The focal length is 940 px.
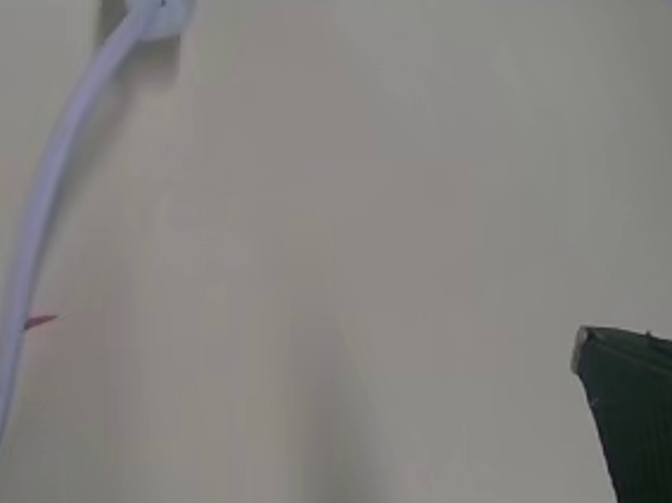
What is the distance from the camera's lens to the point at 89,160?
0.221 meters

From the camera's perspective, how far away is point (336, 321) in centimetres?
20.9

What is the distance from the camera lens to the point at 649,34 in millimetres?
292

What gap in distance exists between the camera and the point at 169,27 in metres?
0.235

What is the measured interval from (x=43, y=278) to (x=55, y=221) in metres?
0.016

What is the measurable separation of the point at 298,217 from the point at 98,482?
80 millimetres

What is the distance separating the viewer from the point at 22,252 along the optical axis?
0.659 feet

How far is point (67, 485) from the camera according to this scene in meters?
0.175

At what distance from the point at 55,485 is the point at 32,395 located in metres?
0.020

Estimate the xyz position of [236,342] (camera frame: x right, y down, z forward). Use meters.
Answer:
(-0.022, 0.020, 0.201)

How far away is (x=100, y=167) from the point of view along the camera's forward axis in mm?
221

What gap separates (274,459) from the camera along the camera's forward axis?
0.615 feet

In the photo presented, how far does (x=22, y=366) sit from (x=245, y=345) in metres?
0.048

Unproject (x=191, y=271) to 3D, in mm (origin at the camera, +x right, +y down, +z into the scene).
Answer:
(-33, 5, 209)

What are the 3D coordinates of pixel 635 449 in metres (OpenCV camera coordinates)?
(0.028, 0.019, 0.095)

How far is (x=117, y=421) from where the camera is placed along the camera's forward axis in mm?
185
